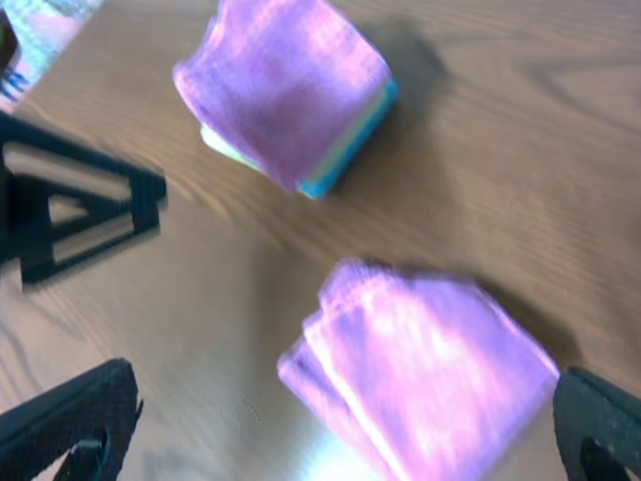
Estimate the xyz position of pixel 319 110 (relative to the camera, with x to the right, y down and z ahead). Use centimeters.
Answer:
(0.0, -10.0, 33.2)

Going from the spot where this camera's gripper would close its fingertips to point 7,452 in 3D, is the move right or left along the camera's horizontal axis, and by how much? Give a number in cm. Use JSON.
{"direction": "left", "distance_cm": 4.9}

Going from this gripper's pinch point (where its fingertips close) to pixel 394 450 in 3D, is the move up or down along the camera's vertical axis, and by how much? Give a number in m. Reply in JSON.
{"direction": "down", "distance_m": 0.100}

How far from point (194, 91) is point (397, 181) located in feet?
0.625

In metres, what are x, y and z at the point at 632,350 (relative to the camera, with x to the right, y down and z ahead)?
(0.203, 0.072, 0.270)

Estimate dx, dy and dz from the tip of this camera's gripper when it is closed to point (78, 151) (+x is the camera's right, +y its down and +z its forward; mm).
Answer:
(-104, -71, 87)

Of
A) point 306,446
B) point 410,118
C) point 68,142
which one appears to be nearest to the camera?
point 68,142

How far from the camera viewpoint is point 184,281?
0.437 m

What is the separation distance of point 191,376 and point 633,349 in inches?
13.57

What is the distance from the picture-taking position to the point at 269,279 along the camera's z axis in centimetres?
39.9

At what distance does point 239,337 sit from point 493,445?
224 millimetres

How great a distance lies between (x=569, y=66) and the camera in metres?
0.364

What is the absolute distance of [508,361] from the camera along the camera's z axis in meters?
0.256

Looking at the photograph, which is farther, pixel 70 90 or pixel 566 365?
pixel 70 90

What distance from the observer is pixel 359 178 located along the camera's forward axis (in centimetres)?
40.3

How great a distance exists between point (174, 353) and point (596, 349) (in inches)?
13.63

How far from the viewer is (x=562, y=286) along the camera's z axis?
0.301 m

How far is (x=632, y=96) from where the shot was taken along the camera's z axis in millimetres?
333

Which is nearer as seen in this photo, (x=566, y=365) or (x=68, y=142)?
(x=68, y=142)

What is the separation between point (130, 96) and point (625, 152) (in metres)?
0.579

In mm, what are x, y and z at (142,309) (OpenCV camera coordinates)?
(-179, 69, 445)

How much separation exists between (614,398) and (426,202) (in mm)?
303

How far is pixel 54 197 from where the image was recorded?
0.250 m

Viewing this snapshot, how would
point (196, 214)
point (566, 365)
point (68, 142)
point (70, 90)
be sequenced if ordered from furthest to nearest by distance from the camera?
1. point (70, 90)
2. point (196, 214)
3. point (566, 365)
4. point (68, 142)

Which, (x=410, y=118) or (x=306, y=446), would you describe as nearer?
(x=306, y=446)

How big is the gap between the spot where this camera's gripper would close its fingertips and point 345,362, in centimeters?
21.4

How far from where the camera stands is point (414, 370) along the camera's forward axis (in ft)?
0.924
